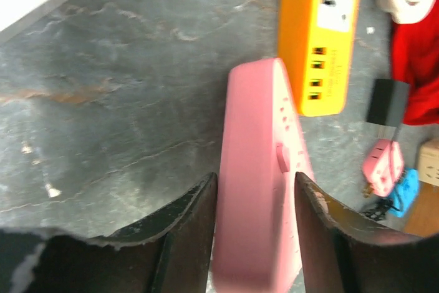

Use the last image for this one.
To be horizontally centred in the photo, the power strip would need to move left.
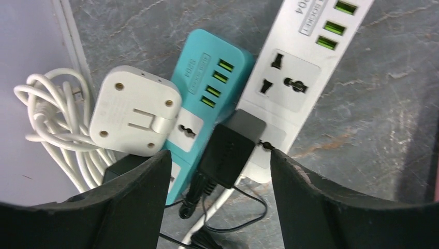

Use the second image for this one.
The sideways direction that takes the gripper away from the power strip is left.
